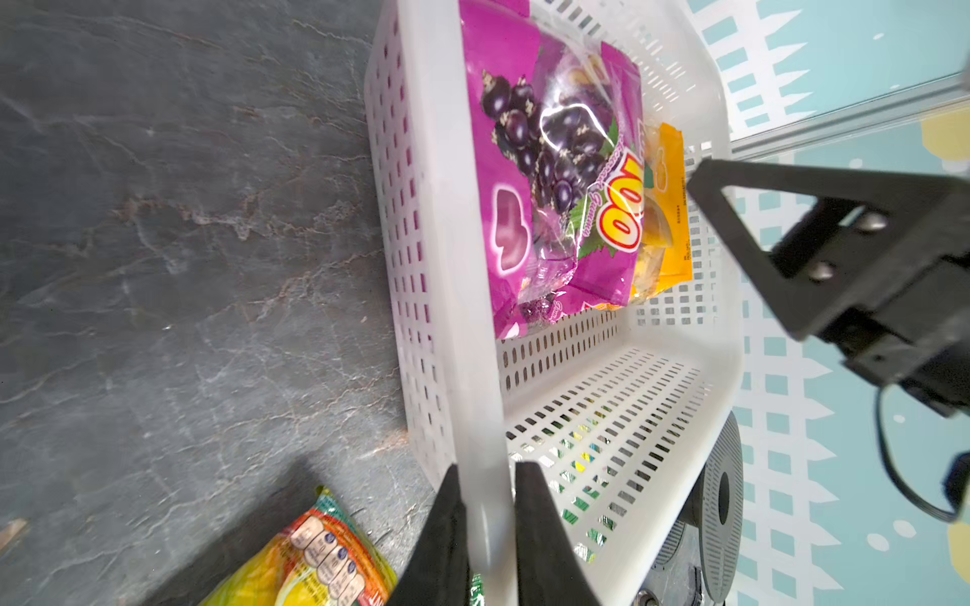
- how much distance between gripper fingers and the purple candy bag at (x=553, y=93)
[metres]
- 0.15m
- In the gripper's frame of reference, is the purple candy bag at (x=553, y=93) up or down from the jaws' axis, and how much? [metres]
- 0.09m up
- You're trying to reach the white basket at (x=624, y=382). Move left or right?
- right
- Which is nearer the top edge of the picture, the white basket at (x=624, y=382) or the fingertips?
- the white basket at (x=624, y=382)
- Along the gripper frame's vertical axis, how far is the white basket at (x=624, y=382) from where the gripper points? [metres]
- 0.10m down
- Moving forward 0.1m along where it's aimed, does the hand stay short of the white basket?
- yes
